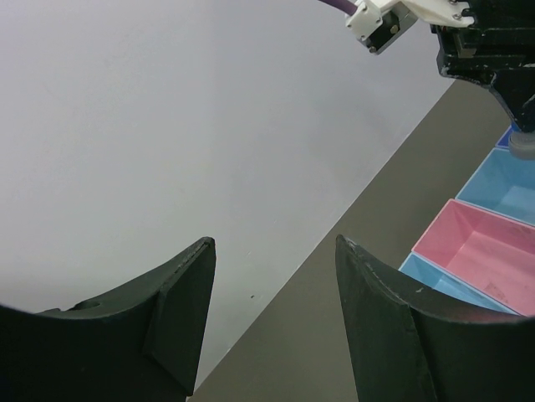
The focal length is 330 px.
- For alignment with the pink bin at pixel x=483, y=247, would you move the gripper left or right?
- Right
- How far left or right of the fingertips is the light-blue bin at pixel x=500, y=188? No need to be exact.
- 27cm right
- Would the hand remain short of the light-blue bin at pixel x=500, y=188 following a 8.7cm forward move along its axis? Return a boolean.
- True
